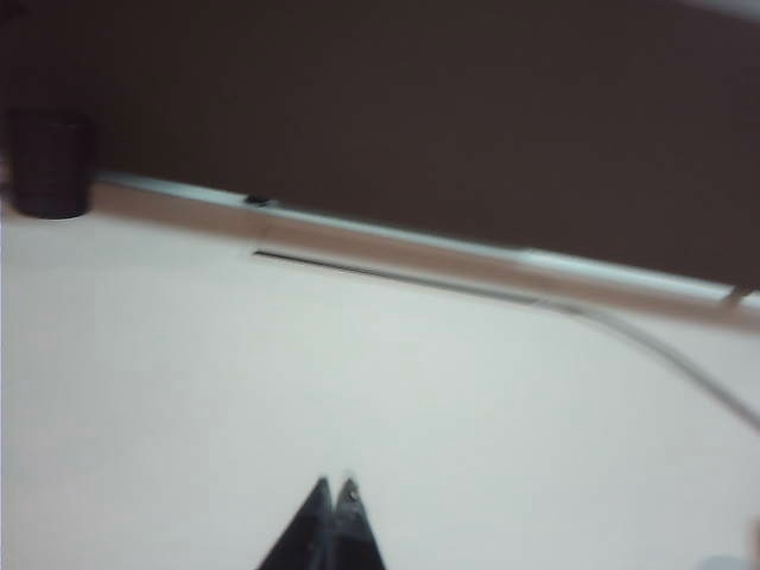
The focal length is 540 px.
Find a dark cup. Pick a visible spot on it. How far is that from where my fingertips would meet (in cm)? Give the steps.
Where the fingertips would meet: pixel (341, 496), depth ~ 21.8 cm
Dark cup: pixel (51, 147), depth ~ 52.1 cm
Ahead = object depth - fingertip depth = 52.1 - 21.8 = 30.3 cm
Right of the fingertips ~ -30.6 cm
Down from the fingertips ~ -22.0 cm
Straight-line distance = sqrt(ahead**2 + right**2 + down**2) = sqrt(30.3**2 + (-30.6)**2 + (-22.0)**2) = 48.4 cm
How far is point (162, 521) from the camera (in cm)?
25.7
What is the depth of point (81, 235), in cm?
51.5
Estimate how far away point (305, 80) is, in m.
0.592
